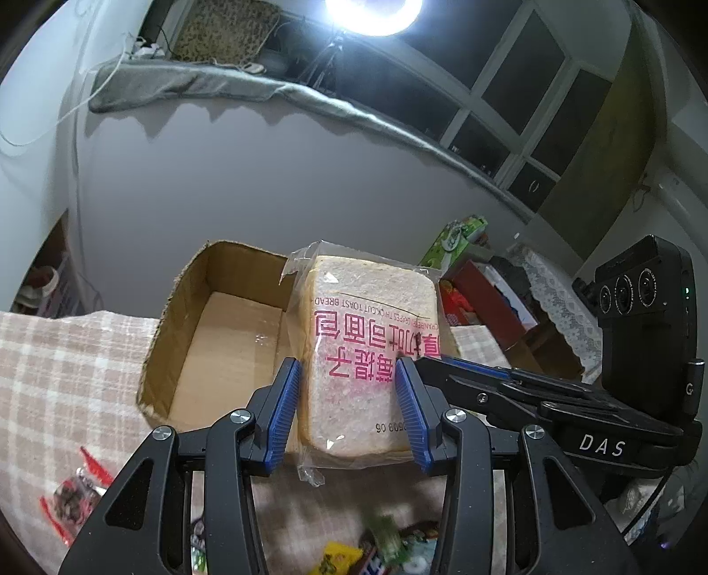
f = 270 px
range to the point at x=175, y=208 (inches) = 19.8
the point at x=196, y=381 depth (inches) = 7.3
the point at x=203, y=369 depth (from camera) (inches) = 7.7
sensor-to-point at x=413, y=275 distance (inches) = 6.2
spatial distance the point at x=196, y=381 to the point at x=567, y=219 (inches) = 60.5
more distant: the point at x=405, y=116 or the point at x=154, y=186 = point at x=405, y=116
the point at x=567, y=219 distance to camera (inches) = 39.6
